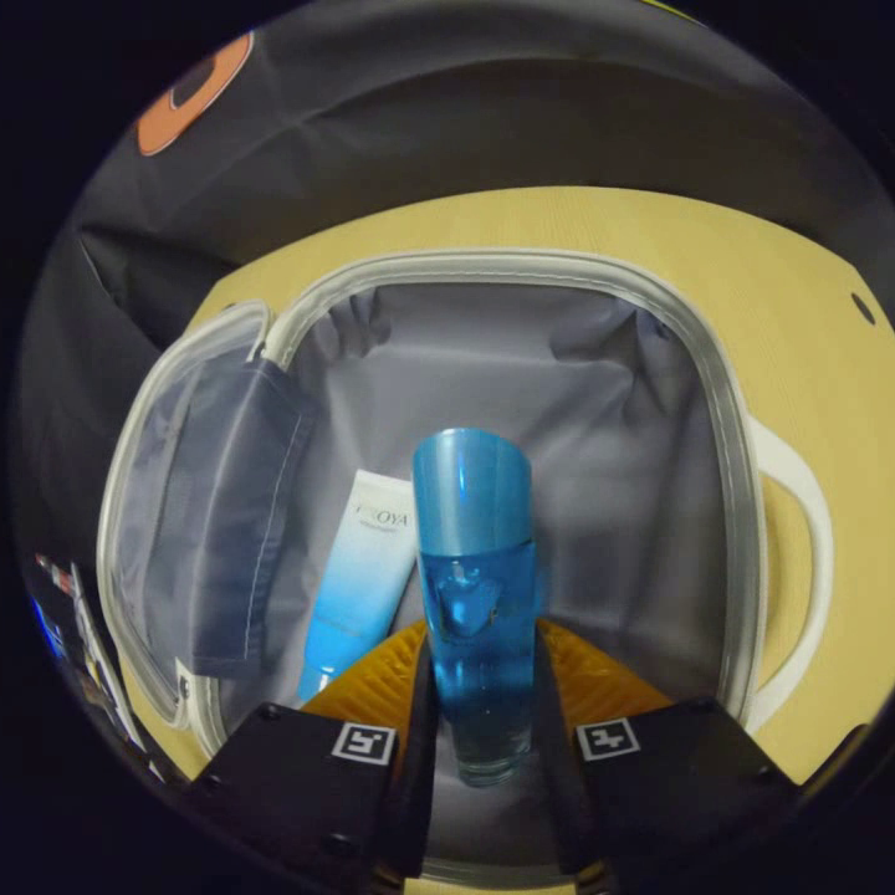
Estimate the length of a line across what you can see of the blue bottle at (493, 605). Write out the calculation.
True size ≈ 3.5 cm
Endpoints: (424, 611), (541, 602)
Size in pixels = √((541 − 424)² + (611 − 602)²) = 117 px
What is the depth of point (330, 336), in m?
0.218
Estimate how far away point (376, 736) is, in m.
0.071
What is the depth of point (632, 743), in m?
0.063
